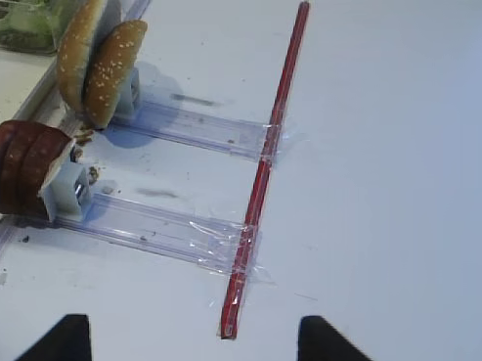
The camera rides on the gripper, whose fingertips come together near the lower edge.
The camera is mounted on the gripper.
- how much do i slide the jaws over and up or down so they're lined up on the sesame bun halves
Measure in centimeters. No need to be exact. Number only. Positive means left and down.
= [+6, -5]
- Report the distance the sesame bun halves lies ahead of the fingertips along the gripper's heading. Measure in centimeters. No need to be exact. Number only.
= 25
- Is the gripper currently to the right of the spare meat patties, so that it must move left?
= Yes
- Is the spare meat patties still farther away than 42 centimeters along the line the tool tip is pointing?
= No
